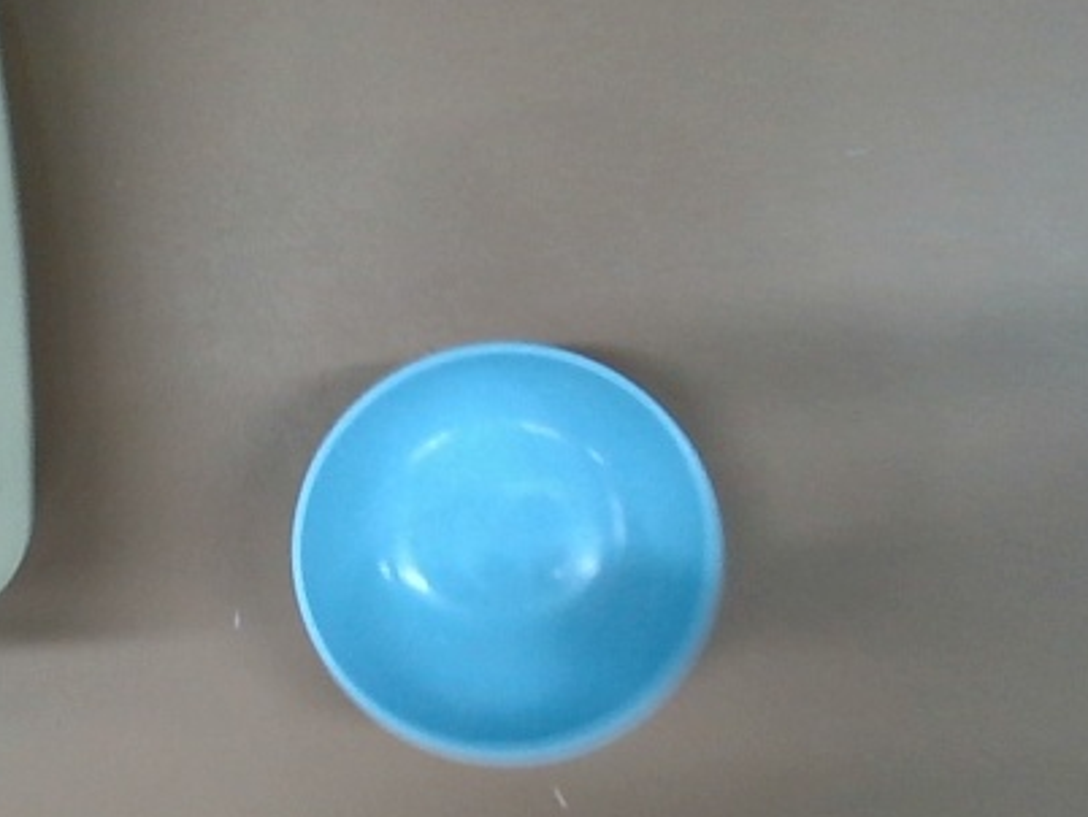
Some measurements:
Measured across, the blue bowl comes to five inches.
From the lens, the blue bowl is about fourteen inches away.
